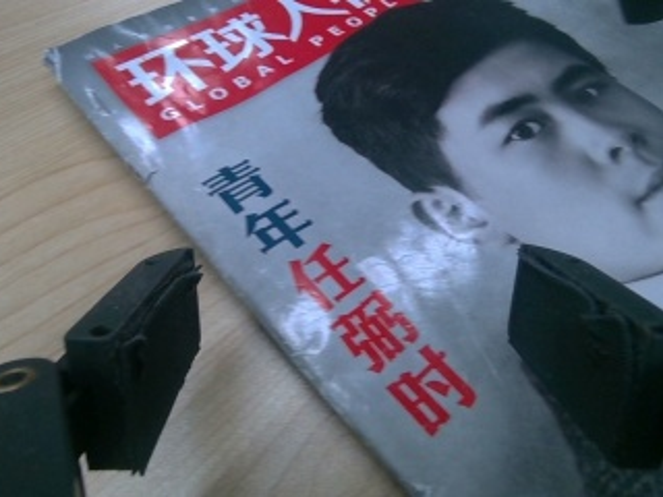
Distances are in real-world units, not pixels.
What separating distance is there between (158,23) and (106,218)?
0.292ft

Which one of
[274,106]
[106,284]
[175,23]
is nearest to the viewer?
[106,284]

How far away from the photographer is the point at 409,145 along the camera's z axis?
0.149m

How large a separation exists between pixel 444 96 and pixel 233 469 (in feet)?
0.445

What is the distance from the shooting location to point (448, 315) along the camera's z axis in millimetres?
121

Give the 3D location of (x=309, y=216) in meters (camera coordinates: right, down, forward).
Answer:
(-0.007, -0.009, 0.133)

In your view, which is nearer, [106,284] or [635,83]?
[106,284]

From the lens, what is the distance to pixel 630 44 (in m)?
0.178

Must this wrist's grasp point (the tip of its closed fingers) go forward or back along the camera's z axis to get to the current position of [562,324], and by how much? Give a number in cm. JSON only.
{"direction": "back", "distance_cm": 3.5}

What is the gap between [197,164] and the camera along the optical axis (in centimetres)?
14.0

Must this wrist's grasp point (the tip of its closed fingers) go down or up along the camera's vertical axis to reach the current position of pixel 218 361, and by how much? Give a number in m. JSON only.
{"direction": "down", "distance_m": 0.022}

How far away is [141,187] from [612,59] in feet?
0.583

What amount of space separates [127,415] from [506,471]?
0.084 metres

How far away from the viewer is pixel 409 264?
0.417 feet

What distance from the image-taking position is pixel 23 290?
124mm

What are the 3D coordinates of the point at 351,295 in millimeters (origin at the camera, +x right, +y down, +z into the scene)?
(5, 12, 121)

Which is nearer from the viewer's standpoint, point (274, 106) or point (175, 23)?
point (274, 106)

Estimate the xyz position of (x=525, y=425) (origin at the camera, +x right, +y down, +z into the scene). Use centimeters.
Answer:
(4.6, 4.2, 10.8)

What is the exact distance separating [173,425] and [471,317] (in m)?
0.081

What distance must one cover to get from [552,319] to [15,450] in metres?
0.082

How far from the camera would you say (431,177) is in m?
0.142

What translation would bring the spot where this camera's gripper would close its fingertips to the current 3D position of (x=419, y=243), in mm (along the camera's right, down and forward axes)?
(21, -9, 17)

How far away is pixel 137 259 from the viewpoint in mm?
130

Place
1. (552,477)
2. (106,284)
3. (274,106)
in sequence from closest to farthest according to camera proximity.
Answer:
(552,477) < (106,284) < (274,106)

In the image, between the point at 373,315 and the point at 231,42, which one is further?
the point at 231,42

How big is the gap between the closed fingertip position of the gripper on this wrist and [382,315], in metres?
0.015

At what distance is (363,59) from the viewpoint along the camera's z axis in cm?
17.0
